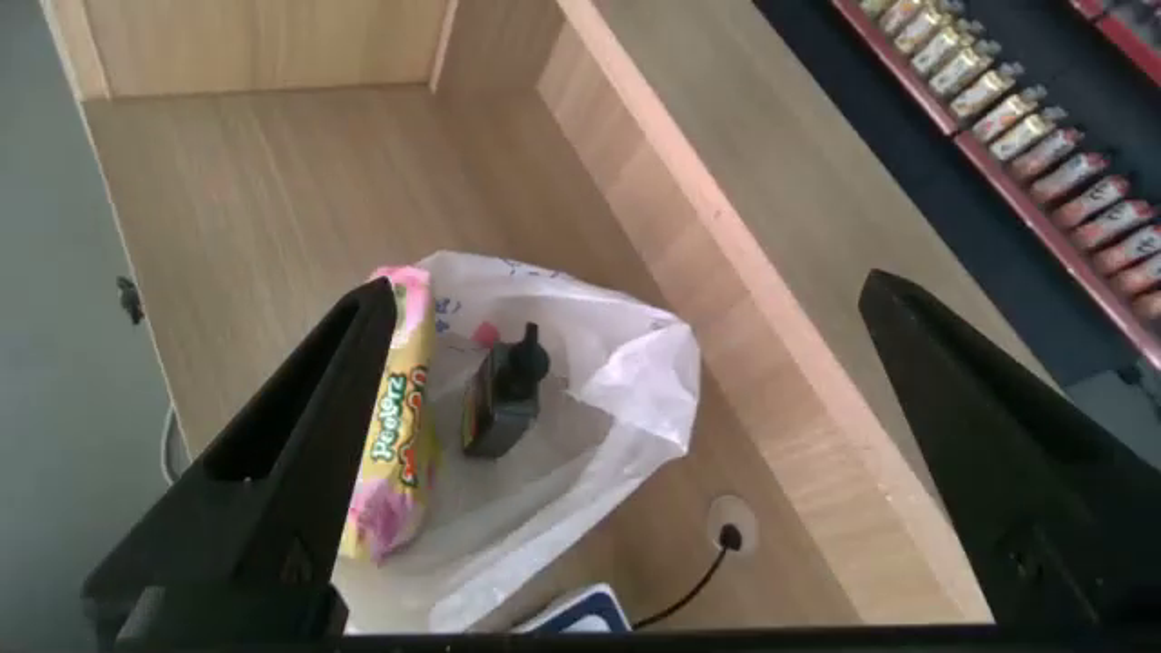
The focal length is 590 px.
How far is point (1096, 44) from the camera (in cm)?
157.3
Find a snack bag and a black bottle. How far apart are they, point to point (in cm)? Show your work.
Snack bag: pixel (401, 450), depth ≈ 37.2 cm
Black bottle: pixel (501, 399), depth ≈ 39.4 cm
Difference across the image ≈ 6.7 cm
Depth difference = 39.4 − 37.2 = 2.2 cm
Distance = √(difference across the image² + depth difference²) = √(6.7² + 2.2²) = 7.1 cm
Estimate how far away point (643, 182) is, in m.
0.555
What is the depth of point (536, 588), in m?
0.435
